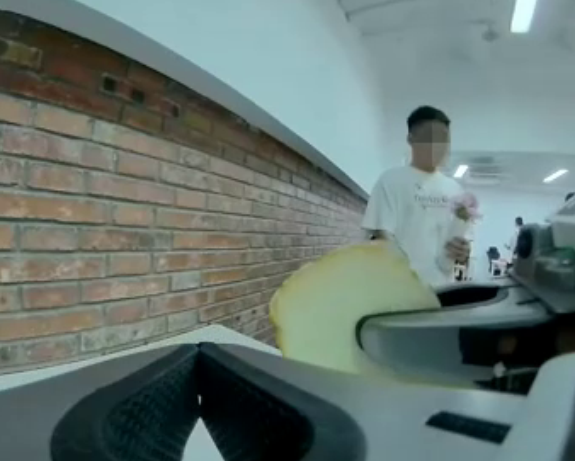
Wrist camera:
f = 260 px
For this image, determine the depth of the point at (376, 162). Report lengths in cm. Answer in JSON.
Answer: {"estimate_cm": 243.6}
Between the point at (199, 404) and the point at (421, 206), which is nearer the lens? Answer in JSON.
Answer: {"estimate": "point at (199, 404)"}
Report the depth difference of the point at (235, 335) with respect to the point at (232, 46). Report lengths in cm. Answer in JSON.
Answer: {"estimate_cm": 15.8}
